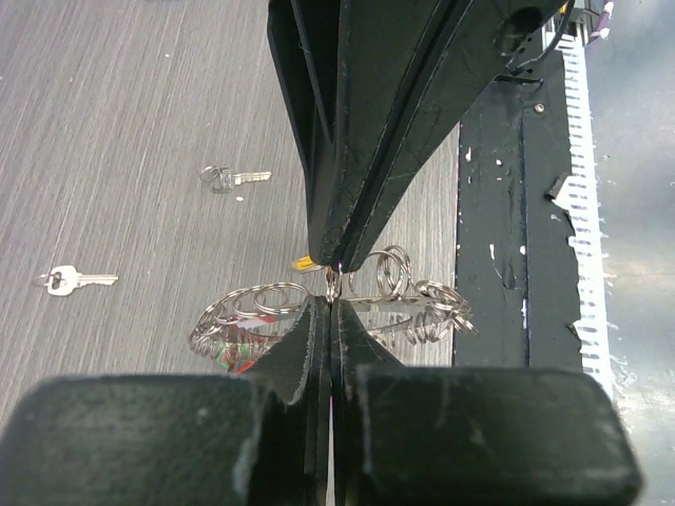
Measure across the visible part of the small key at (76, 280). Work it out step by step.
Real span ≈ 5.3 cm
Endpoints: (47, 280), (115, 280)
Apparent span = 115 - 47 = 68 px
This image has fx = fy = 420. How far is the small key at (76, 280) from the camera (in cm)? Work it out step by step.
Distance from the camera = focal length · real span / apparent span = 420 · 5.3 / 68 = 32.7 cm
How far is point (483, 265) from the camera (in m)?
0.348
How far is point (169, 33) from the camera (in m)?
0.407
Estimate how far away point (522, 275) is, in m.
0.347
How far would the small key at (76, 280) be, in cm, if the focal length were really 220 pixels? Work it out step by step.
Distance from the camera = focal length · real span / apparent span = 220 · 5.3 / 68 = 17.1 cm
